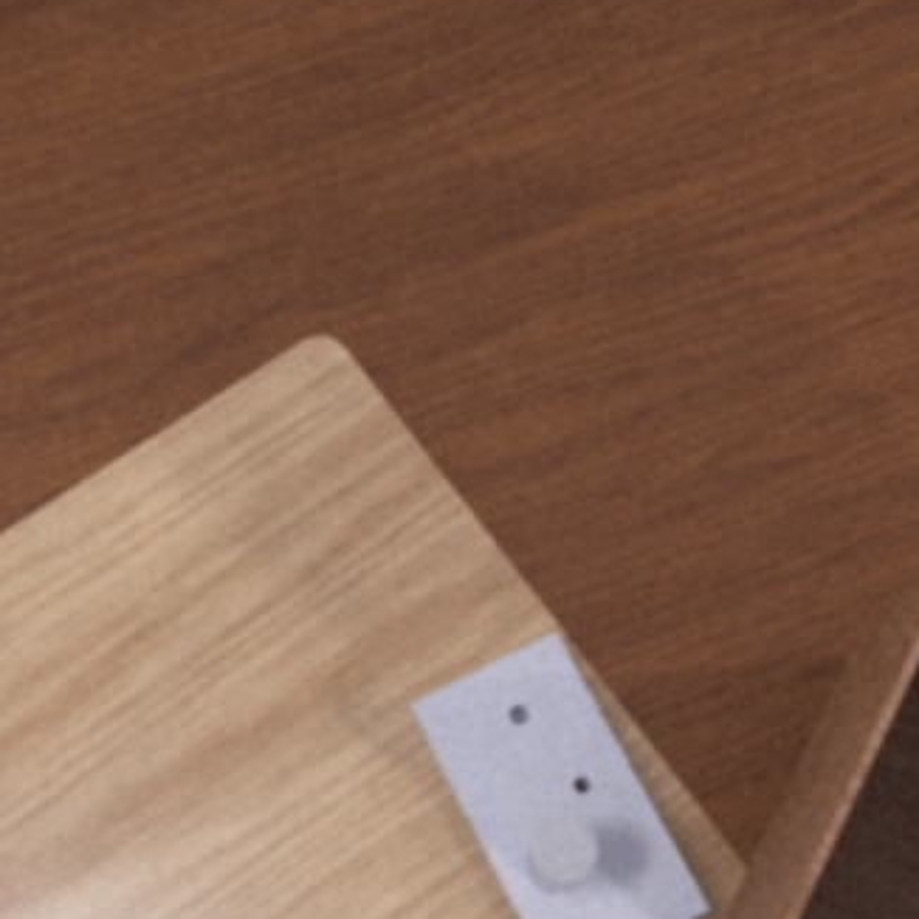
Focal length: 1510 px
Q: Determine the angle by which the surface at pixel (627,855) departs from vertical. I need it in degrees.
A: 90
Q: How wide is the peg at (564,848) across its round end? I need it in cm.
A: 2
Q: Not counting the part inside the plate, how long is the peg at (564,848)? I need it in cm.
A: 3
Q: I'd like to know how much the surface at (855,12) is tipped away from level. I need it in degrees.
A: 0
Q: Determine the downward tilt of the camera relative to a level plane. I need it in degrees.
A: 68
